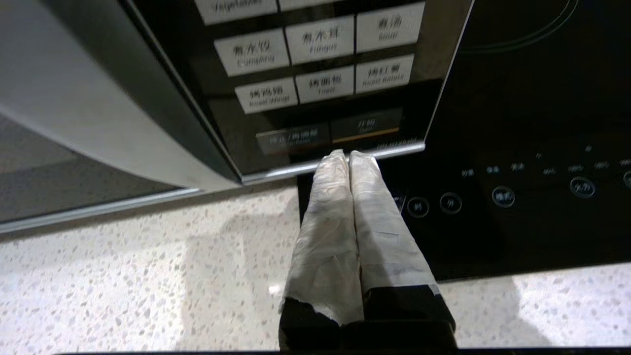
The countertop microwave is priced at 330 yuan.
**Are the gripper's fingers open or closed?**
Closed

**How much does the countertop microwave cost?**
330 yuan

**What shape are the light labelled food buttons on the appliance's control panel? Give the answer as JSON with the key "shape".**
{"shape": "rectangular"}

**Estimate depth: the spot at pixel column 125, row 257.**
roughly 20.3cm

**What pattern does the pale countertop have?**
Speckled

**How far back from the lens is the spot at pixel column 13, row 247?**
roughly 21.4cm

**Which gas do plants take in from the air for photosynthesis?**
Carbon dioxide

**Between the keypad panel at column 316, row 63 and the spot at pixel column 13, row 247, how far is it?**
roughly 24.3cm

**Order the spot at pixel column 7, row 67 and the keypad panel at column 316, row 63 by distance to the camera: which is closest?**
the spot at pixel column 7, row 67

